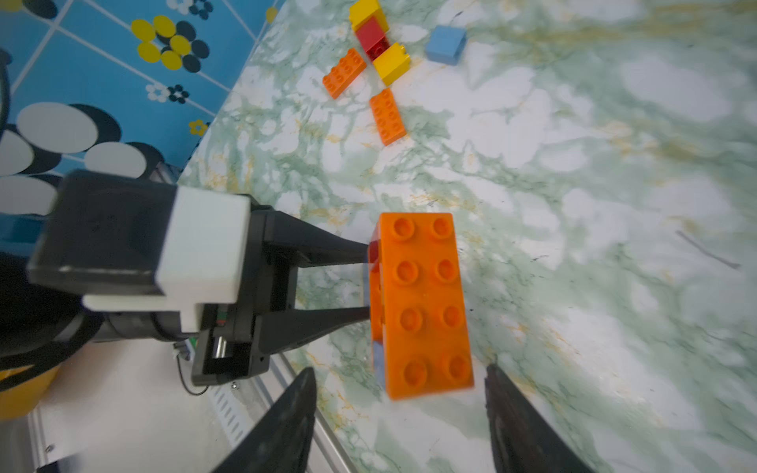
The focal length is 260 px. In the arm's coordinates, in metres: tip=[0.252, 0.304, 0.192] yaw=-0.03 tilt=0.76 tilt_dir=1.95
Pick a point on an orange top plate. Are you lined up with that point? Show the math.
Orange top plate: at (424, 303)
Spot straight below the gripper: (407, 384)
Offset right in the picture ≈ 0.008 m
Offset up in the picture ≈ 0.026 m
Picture right, in the arm's axes = (cos(yaw), sin(yaw)) = (cos(-0.03), sin(-0.03)) = (1.000, -0.030)
Picture up, in the arm's axes = (-sin(yaw), cos(yaw)) = (0.030, 1.000)
Move = offset right × picture right + offset up × picture up = 0.008 × (1.000, -0.030) + 0.026 × (0.030, 1.000) = (0.009, 0.026) m
New position = tip + move = (0.252, 0.304) + (0.009, 0.026) = (0.261, 0.330) m
Length of the move = √(0.009² + 0.026²) = 0.028 m
Lined up (within 0.02 m)? 0.028 ≥ 0.02, so no
